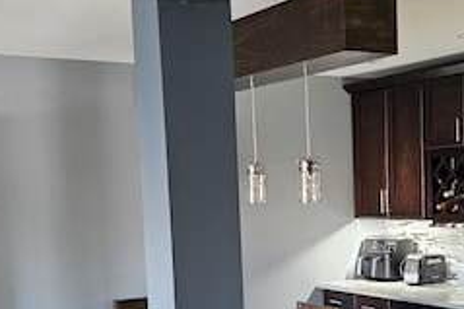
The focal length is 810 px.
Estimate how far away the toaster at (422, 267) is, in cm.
545.7
